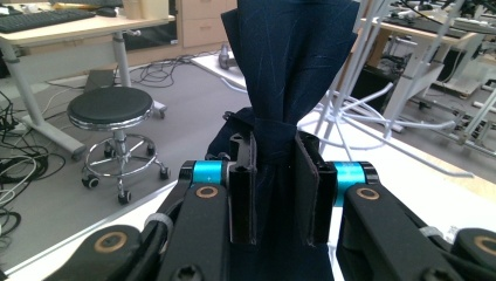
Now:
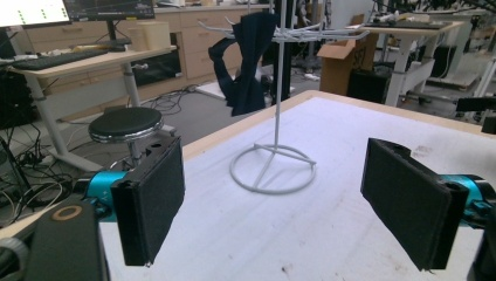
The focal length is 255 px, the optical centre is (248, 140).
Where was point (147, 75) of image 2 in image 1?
[139, 37]
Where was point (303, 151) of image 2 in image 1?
hidden
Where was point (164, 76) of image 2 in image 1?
[158, 40]
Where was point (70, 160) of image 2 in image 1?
[47, 132]
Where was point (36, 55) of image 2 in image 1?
[7, 9]
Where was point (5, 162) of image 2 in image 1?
out of view
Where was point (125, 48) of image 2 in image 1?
[116, 13]
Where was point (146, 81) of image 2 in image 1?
[138, 45]
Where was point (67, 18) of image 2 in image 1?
out of view
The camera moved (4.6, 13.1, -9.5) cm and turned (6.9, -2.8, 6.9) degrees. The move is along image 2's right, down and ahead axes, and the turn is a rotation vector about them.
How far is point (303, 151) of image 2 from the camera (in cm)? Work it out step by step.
Match in image 1: hidden, so can't triangulate
Depth ~ 45.7 cm
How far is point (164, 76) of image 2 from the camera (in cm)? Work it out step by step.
Match in image 1: (158, 40)
Lens distortion: small
Corrected for the turn = (158, 40) rotated by (-6.9, 2.8, -6.9) degrees = (166, 85)
Parallax in y = 85 - 76 = 9 px, too small to triangulate
Depth ~ 266.7 cm
